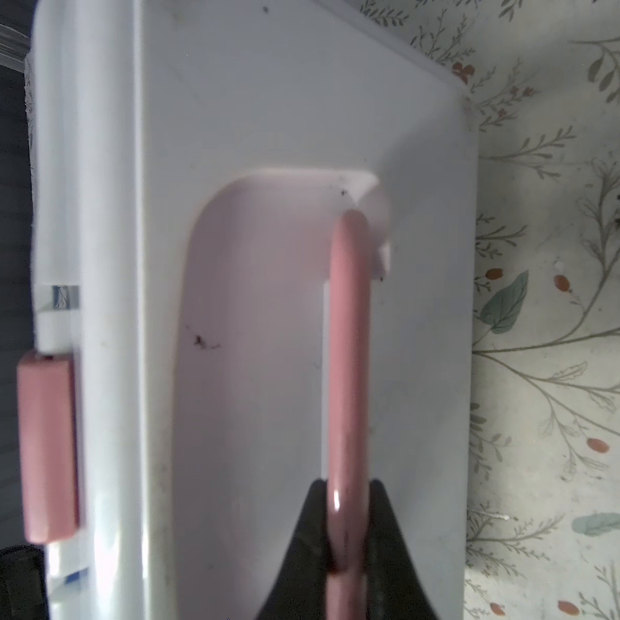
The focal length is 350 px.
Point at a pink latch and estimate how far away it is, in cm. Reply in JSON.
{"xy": [44, 375], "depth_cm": 9.8}
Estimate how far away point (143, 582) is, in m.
0.07
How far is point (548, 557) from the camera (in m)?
0.17
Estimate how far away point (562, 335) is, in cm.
16.5
